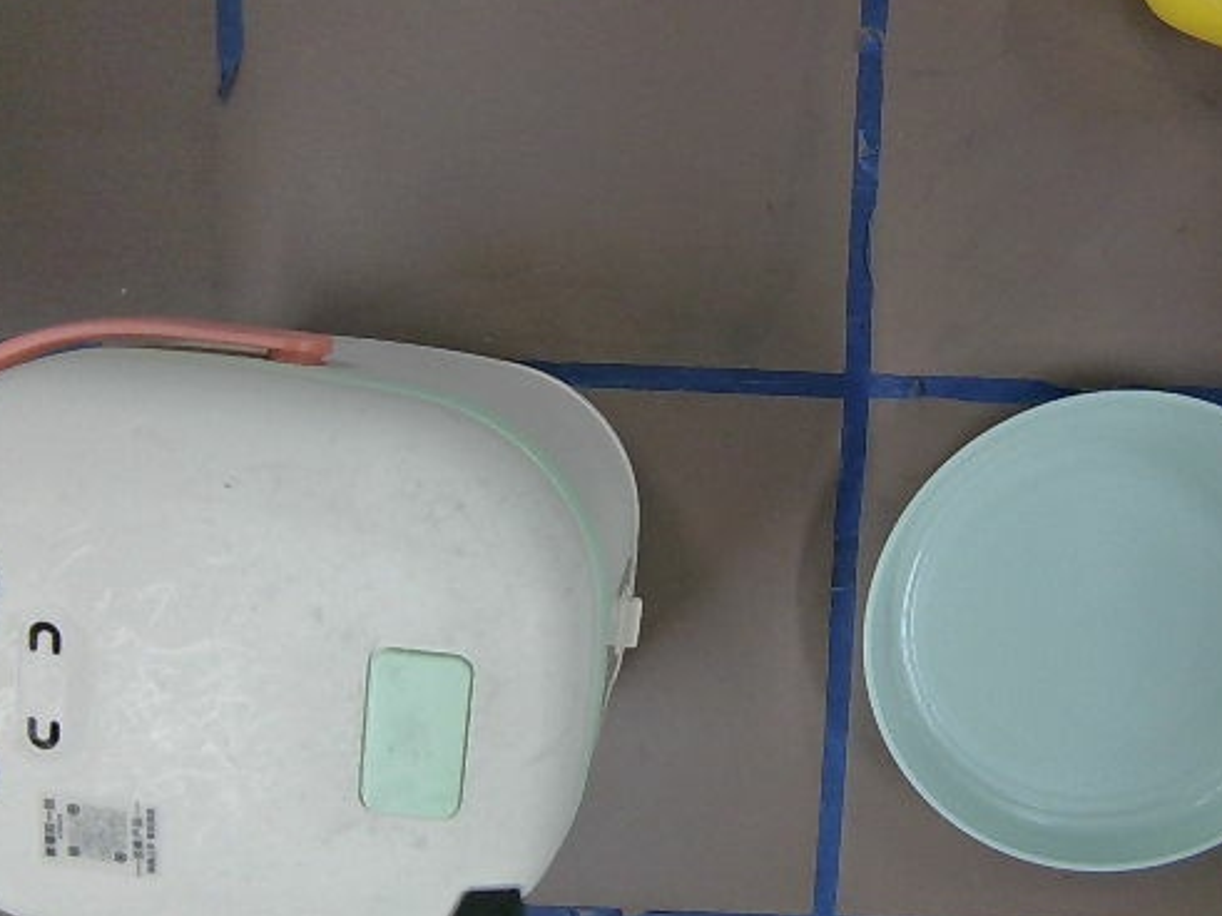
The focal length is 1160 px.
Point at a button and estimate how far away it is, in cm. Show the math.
Location: (414, 730)
Edges: (364, 730), (469, 738)
Span in pixels = sqrt((469 - 364)**2 + (738 - 730)**2) = 105 px
Physical span ~ 2.7 cm
Depth = focal length * physical span / span in pixels = 1160 * 2.7 / 105 = 29.8 cm
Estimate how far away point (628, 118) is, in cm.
45.2
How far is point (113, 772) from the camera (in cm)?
29.9
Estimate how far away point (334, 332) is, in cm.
46.6
